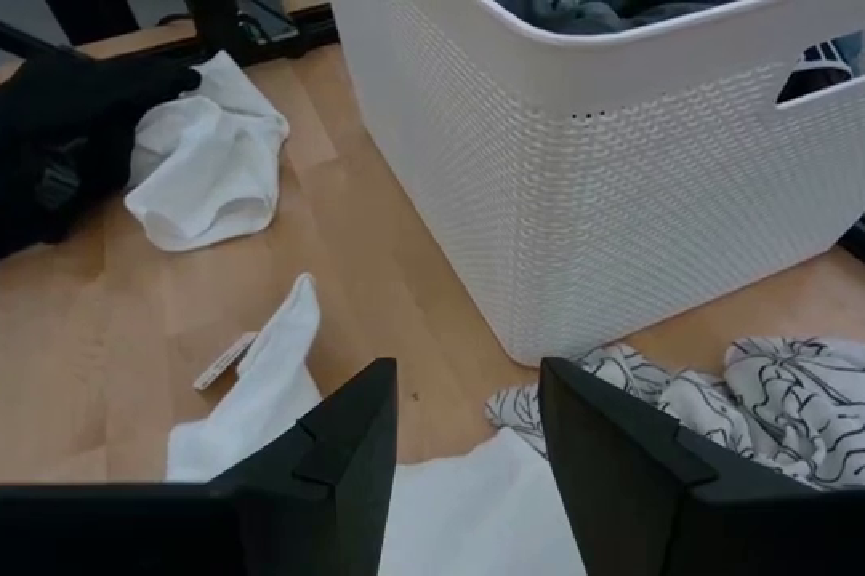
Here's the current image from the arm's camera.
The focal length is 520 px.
(1) Which way is the cloth at pixel 202,197, left or right of the gripper jaws? Reply in plain English.
Solution: The side of the gripper that the cloth at pixel 202,197 is on is the left.
(2) Which way is the white garment there at pixel 476,522, left or right of the gripper jaws? Reply in plain English.
Solution: The side of the gripper that the white garment there at pixel 476,522 is on is the right.
(3) How far forward must the end effector still travel before its fingertips come level with the white garment there at pixel 476,522? (in mm) Reply in plain English.
Solution: The approach-axis offset between the TCP and the white garment there at pixel 476,522 is 100 millimetres.
(4) How far in the gripper's pointing direction does the cloth at pixel 202,197 lie beyond the fingertips? (in mm) Reply in plain English.
Solution: Along the tool axis, the cloth at pixel 202,197 sits beyond the tool tip by 348 millimetres.
